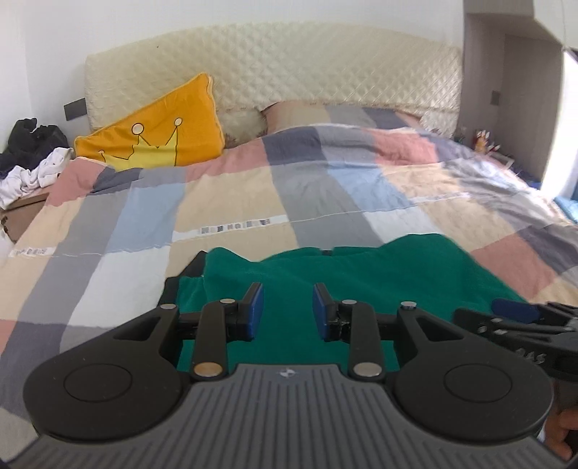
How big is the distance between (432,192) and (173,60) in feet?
3.43

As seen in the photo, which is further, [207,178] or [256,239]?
[207,178]

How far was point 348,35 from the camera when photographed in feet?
2.99

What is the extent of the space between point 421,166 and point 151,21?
1.22m

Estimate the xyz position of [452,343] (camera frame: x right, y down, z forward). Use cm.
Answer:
(4.8, 3.5, 6.4)

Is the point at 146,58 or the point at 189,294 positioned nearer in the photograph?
the point at 189,294

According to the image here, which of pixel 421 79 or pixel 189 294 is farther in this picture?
pixel 421 79

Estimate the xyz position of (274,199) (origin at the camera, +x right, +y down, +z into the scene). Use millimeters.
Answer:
(-37, -64, 630)

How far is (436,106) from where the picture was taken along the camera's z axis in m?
1.10

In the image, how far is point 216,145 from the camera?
892 millimetres

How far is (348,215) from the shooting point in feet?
1.89

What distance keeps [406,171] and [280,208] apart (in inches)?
17.47

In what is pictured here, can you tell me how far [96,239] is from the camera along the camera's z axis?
1.636 ft

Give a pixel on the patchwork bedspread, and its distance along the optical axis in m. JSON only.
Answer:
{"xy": [224, 195], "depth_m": 0.639}

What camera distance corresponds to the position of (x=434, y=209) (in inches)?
24.46

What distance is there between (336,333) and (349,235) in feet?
1.40

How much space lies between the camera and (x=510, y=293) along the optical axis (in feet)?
0.93

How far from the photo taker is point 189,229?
537mm
